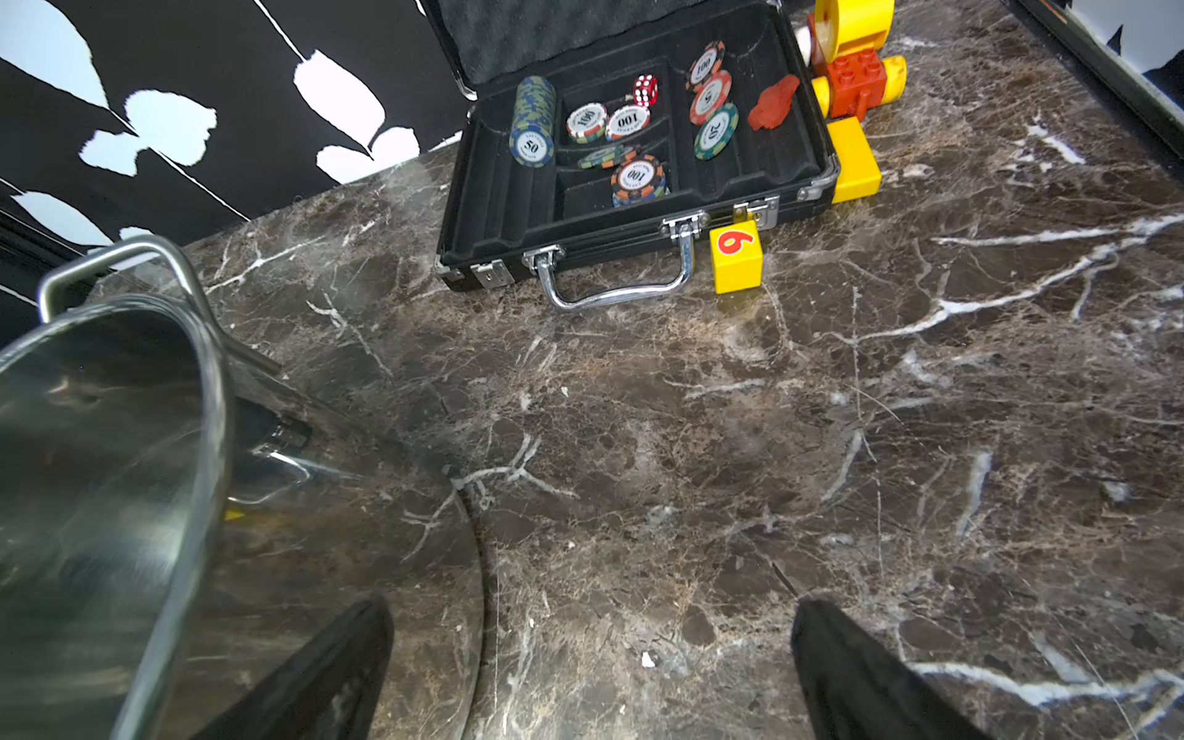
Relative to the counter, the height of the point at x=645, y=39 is 41 millimetres.
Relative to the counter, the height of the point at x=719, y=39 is 27 millimetres.
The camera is 241 millimetres above the counter.
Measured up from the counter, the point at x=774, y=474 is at 0 millimetres.
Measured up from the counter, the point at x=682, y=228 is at 34 millimetres.
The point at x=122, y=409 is 121 millimetres above the counter.
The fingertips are 138 millimetres off the counter.
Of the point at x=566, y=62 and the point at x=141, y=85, the point at x=141, y=85 is higher.
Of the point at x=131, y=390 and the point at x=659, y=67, the point at x=659, y=67 is lower.
